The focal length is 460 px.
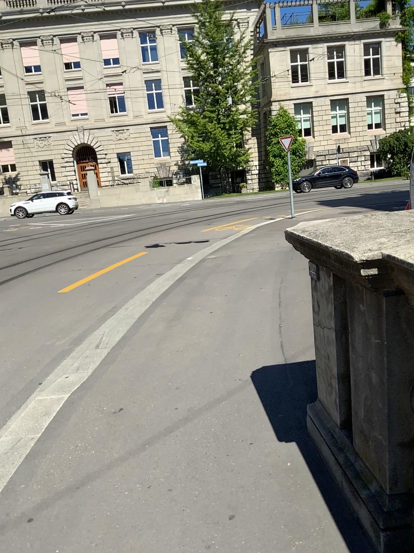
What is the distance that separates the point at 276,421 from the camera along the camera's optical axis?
250 centimetres

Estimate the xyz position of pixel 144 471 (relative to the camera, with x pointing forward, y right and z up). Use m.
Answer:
(2.21, -0.30, -0.94)

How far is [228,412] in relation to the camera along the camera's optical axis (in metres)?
2.63

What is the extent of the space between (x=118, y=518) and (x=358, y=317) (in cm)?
128

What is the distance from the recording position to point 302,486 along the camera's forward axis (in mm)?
1971

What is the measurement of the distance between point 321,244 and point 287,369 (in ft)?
5.54

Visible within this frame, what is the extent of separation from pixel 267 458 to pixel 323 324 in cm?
73

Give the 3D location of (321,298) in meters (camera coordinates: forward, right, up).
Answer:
(1.95, 0.48, -0.10)

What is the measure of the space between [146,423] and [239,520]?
0.94 metres

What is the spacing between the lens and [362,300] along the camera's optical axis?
61.0 inches

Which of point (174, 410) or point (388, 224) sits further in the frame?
point (174, 410)

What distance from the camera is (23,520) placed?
1973 mm

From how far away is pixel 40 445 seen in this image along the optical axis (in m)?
2.53

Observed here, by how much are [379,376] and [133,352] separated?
2.63 metres

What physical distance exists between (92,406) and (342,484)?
168cm

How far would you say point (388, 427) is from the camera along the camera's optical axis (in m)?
1.51

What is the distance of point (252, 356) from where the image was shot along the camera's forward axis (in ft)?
11.5

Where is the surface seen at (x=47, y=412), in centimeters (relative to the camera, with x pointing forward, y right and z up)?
(318, -111, -95)

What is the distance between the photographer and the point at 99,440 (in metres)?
2.51
